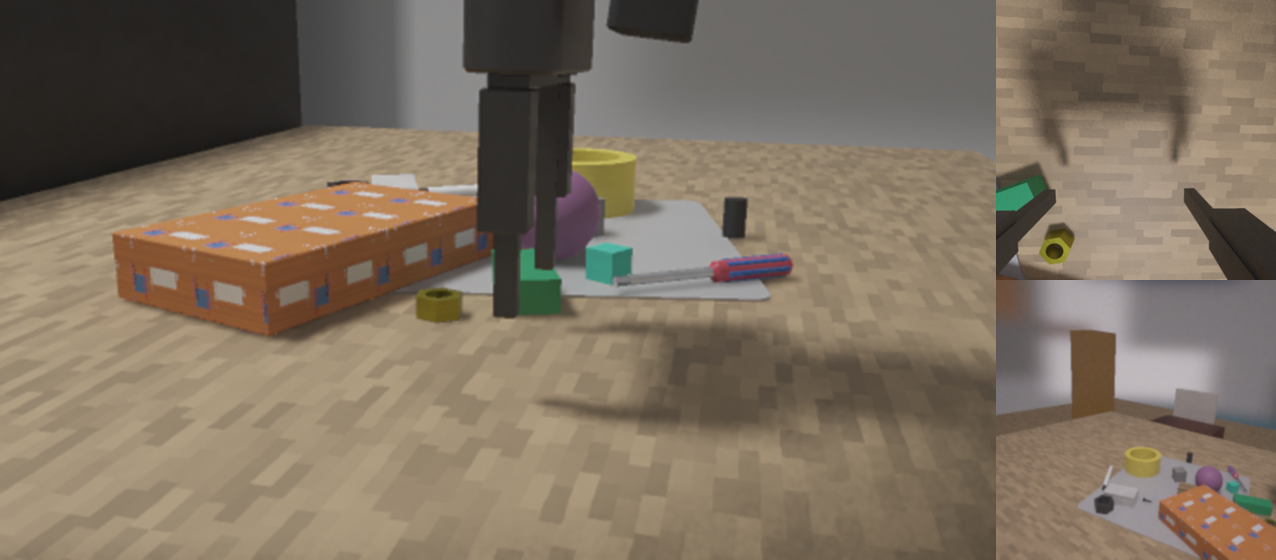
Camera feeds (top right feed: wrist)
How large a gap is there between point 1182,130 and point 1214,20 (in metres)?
0.11

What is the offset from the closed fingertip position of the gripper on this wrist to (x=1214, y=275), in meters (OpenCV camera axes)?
(0.100, 0.108, 0.056)

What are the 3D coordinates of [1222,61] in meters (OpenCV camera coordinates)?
(0.083, -0.075, 0.159)

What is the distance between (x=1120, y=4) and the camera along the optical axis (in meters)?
0.15

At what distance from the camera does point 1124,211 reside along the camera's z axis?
0.17m

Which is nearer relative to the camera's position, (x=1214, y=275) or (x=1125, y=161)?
(x=1125, y=161)

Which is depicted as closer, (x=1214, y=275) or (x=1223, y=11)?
(x=1223, y=11)

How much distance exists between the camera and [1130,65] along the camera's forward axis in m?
0.15

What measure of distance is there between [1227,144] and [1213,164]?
2.5cm

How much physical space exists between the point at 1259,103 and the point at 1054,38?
0.669 feet

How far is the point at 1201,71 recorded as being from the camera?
15.9 cm

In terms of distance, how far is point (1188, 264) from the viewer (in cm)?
18.1

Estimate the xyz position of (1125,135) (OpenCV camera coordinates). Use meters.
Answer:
(-0.010, -0.004, 0.161)

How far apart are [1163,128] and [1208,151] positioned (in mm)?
52

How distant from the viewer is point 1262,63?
6.35 inches

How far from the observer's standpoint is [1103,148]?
0.16 m

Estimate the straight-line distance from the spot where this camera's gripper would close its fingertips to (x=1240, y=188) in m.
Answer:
0.13

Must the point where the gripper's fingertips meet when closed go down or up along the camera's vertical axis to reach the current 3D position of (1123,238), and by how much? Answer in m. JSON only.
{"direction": "down", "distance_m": 0.060}

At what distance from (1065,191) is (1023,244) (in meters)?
0.07

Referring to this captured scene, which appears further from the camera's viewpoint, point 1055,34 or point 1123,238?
point 1123,238

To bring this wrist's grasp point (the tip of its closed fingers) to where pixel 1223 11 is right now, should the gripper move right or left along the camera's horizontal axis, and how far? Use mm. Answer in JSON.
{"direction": "right", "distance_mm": 93}

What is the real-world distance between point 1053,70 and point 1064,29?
0.04 m

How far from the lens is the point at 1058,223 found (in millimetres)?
167

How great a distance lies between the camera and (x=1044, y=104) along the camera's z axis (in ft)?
0.50

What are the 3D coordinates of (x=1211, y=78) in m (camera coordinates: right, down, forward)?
(0.073, -0.060, 0.160)
